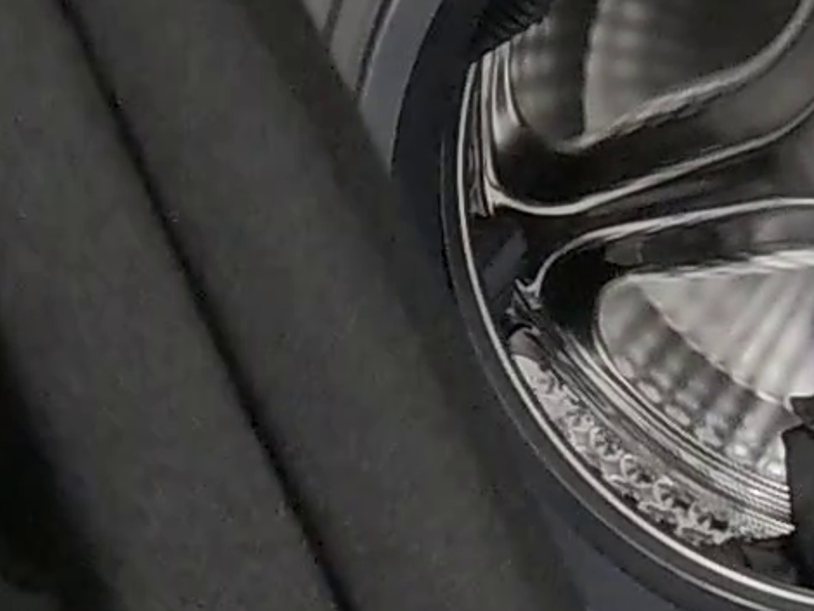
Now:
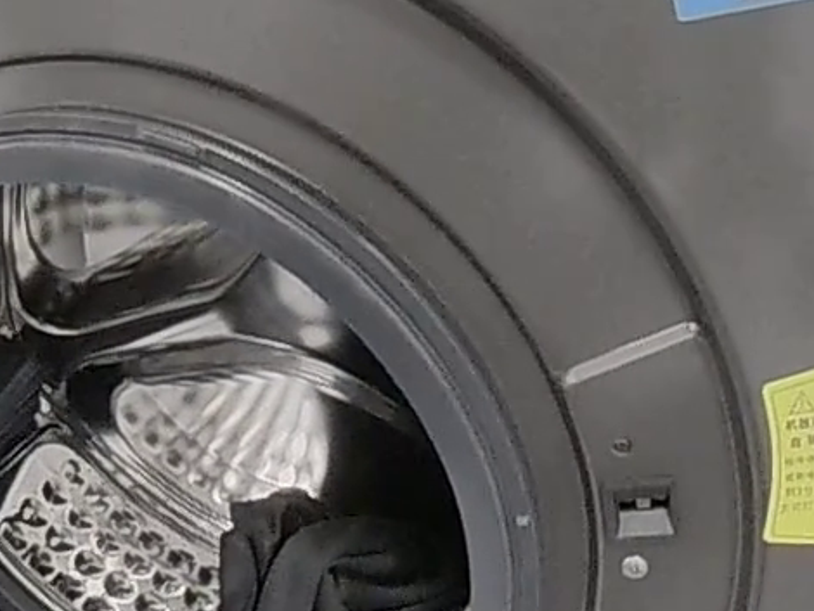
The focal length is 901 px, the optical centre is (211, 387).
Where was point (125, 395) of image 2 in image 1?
[612, 295]
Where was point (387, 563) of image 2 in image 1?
out of view
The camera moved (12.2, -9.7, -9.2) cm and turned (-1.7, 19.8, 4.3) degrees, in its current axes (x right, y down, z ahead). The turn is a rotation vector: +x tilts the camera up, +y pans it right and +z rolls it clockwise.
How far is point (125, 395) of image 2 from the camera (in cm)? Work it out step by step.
In image 1: (612, 295)
Lens distortion: too large to triangulate
Depth by eye ≈ 70.3 cm
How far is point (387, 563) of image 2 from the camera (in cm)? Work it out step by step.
In image 1: out of view, so can't triangulate
Depth by eye ≈ 48.0 cm
